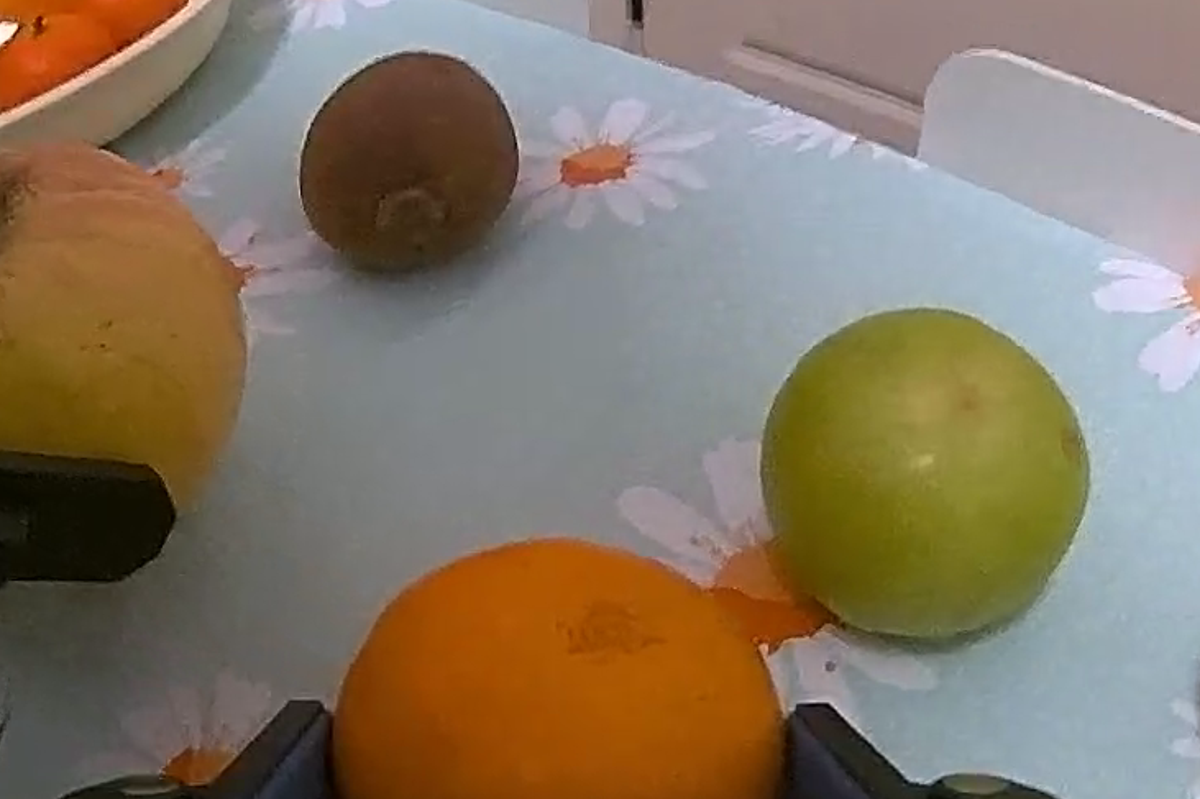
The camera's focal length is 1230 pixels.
the brown fuzzy kiwi how wide
Answer in inches. Just the number.
2.0
What's the distance to the large round orange seen at column 555, row 727 from the camera position? Answer in inches. Just the number.
4.8
Length of the straight line joining the large round orange seen at column 555, row 727 and the light-blue daisy-print cloth seen at column 583, row 379? Answer in inches. Just the number.
5.1
